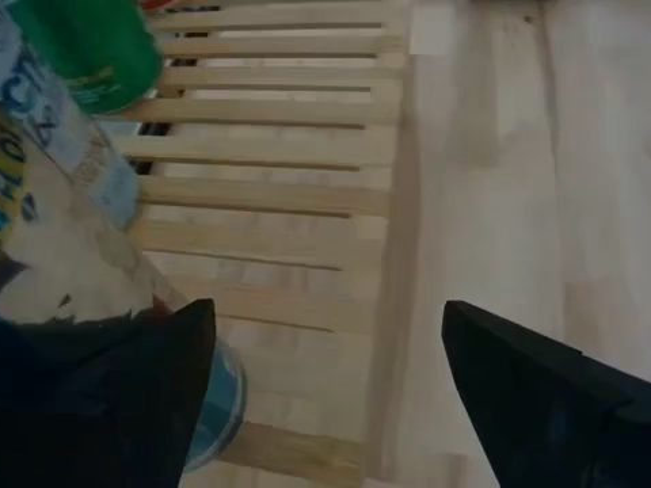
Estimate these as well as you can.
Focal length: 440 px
<question>What is the distance between the camera and the spot at <318, 91>?
(A) 24cm
(B) 13cm
(C) 44cm
(D) 7cm</question>
<answer>(A) 24cm</answer>
<question>depth of the spot at <174, 241>
(A) 11cm
(B) 20cm</question>
<answer>(B) 20cm</answer>
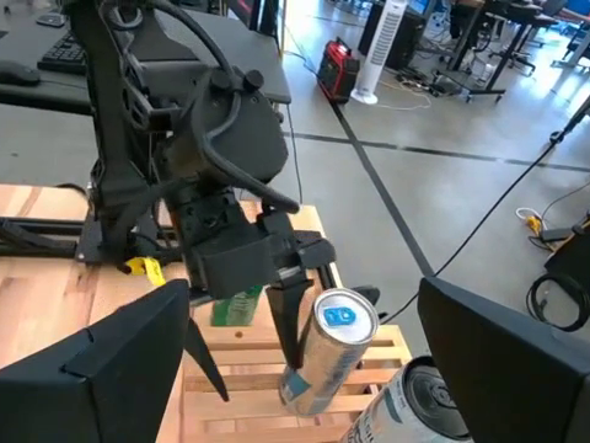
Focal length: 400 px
<question>What is the distance between the camera and the spot at <247, 131>?
(A) 5cm
(B) 14cm
(C) 25cm
(D) 8cm</question>
<answer>(C) 25cm</answer>
<question>depth of the spot at <432, 41>
(A) 489cm
(B) 3044cm
(C) 900cm
(D) 1655cm</question>
<answer>(A) 489cm</answer>
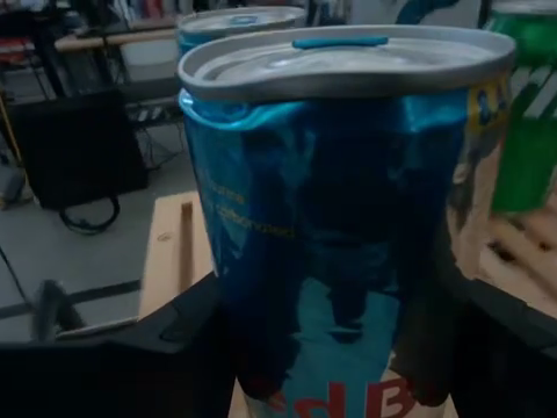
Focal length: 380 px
<question>What is the distance between the camera and the spot at <63, 71>?
(A) 474cm
(B) 288cm
(C) 176cm
(D) 778cm</question>
<answer>(B) 288cm</answer>
<question>depth of the spot at <261, 144>
(A) 13cm
(B) 8cm
(C) 3cm
(D) 5cm</question>
<answer>(D) 5cm</answer>
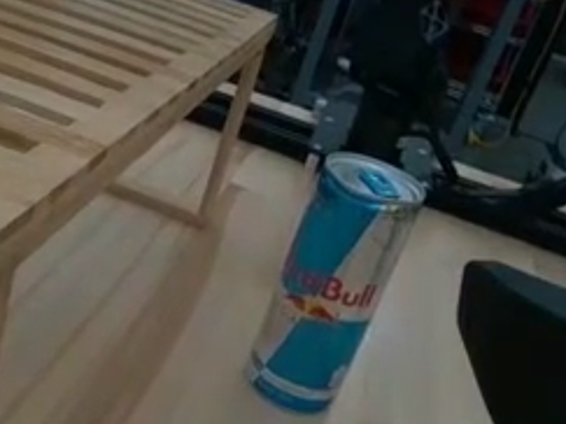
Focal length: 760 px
<question>What is the distance between the camera and the spot at <513, 140>?
(A) 4176cm
(B) 886cm
(C) 1924cm
(D) 408cm</question>
<answer>(D) 408cm</answer>
<question>depth of the spot at <362, 196>
(A) 158cm
(B) 37cm
(C) 77cm</question>
<answer>(B) 37cm</answer>
